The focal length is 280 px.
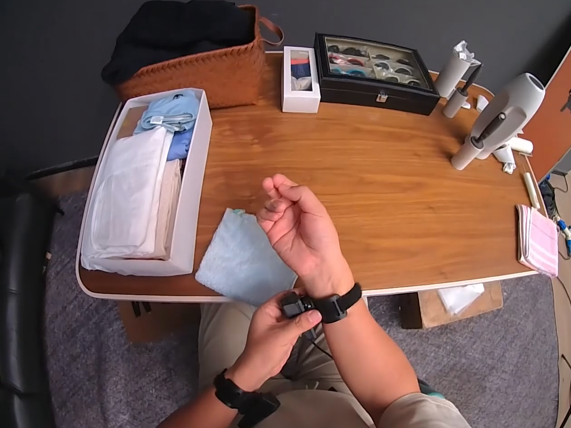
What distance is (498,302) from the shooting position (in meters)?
1.017

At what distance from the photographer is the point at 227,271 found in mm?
500

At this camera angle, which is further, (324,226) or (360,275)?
(360,275)

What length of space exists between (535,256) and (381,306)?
79.4 centimetres

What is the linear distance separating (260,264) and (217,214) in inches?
5.62

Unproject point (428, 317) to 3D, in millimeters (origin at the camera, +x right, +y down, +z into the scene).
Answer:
(587, 422, 985)

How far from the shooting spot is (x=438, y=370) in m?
1.094

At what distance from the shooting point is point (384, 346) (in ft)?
1.085

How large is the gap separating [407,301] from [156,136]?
1.144 metres

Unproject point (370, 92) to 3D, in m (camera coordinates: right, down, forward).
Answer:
(0.213, -0.327, 0.662)

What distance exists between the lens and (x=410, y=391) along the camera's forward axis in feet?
1.023

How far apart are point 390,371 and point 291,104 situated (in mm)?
607

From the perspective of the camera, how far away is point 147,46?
57.3 cm

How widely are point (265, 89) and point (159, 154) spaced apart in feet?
1.270

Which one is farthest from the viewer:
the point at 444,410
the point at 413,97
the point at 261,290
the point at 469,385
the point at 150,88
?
the point at 469,385

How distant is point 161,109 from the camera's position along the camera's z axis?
0.521 m

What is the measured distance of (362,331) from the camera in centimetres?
33.4

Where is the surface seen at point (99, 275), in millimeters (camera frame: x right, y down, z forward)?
(-415, 121, 503)

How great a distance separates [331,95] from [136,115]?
47.3 cm

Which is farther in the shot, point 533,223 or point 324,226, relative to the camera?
point 533,223

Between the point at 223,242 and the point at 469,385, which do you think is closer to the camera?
the point at 223,242

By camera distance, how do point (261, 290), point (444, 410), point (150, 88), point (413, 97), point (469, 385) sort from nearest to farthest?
point (444, 410) < point (261, 290) < point (150, 88) < point (413, 97) < point (469, 385)

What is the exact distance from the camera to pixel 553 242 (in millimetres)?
545
